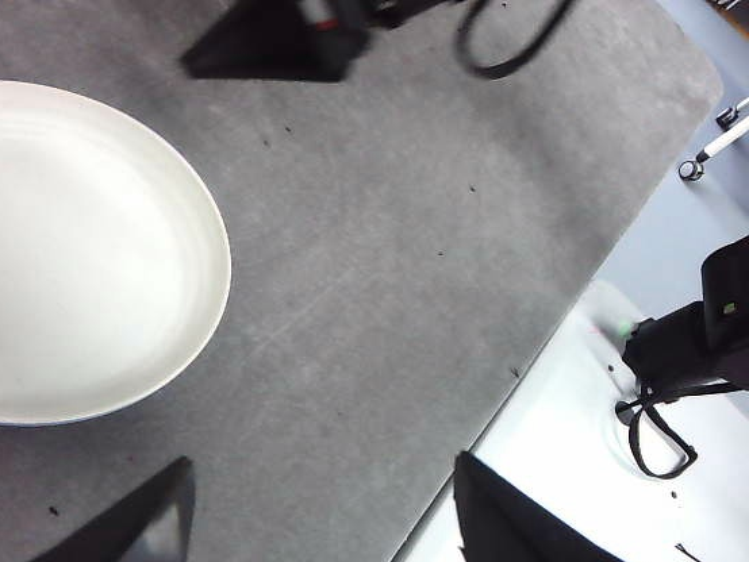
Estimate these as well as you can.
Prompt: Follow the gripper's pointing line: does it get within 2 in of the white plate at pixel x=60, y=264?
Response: no

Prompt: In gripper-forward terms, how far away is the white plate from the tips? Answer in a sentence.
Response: In the pointing direction, the distance still to close between the jaws and the white plate is 8.2 in.

